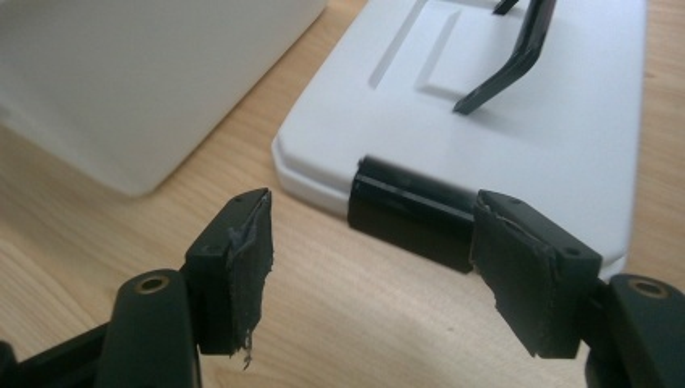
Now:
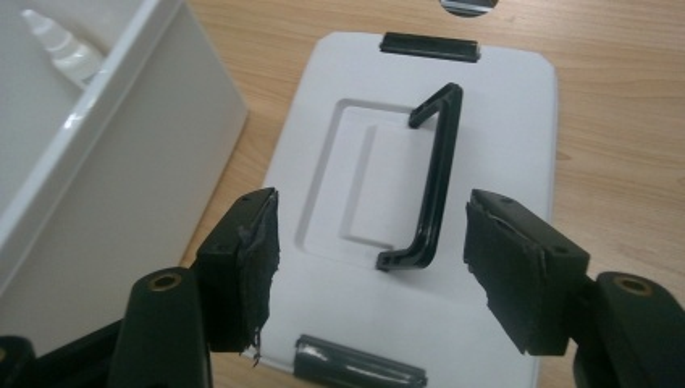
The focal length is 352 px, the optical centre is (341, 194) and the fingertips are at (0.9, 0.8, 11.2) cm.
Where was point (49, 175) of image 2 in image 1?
out of view
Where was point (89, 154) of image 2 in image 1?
out of view
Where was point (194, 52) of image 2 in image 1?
out of view
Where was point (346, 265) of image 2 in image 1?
[420, 108]
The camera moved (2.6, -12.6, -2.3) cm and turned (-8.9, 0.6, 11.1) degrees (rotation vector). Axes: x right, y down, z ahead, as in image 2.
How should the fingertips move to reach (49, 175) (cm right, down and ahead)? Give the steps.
Same point in image 1: out of view, so can't triangulate
Depth ≈ 13.5 cm
Right of the camera = (x - centre x) * depth / focal length = (49 - 341) * 13.5 / 352 = -11.2 cm
Down from the camera = (y - centre y) * depth / focal length = (175 - 194) * 13.5 / 352 = -0.7 cm
Offset = (right, down, depth) - fingertips = (-11.2, -0.7, 13.5) - (0.9, 0.8, 11.2) = (-12.1, -1.5, 2.3) cm
Between the fingers? no
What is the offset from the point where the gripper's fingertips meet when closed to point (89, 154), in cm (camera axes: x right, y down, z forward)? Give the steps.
Same point in image 1: out of view, so can't triangulate
Depth ≈ 15.1 cm
Right of the camera = (x - centre x) * depth / focal length = (89 - 341) * 15.1 / 352 = -10.8 cm
Down from the camera = (y - centre y) * depth / focal length = (154 - 194) * 15.1 / 352 = -1.7 cm
Offset = (right, down, depth) - fingertips = (-10.8, -1.7, 15.1) - (0.9, 0.8, 11.2) = (-11.7, -2.5, 3.9) cm
Between the fingers? no
